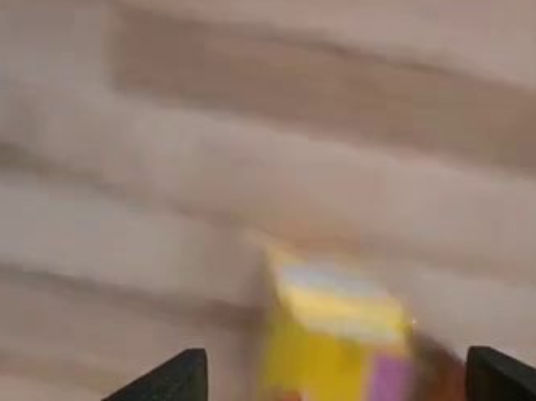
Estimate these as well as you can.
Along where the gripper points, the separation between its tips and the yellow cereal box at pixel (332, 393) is 0.024 meters.
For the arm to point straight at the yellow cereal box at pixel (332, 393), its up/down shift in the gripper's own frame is 0.022 meters down.
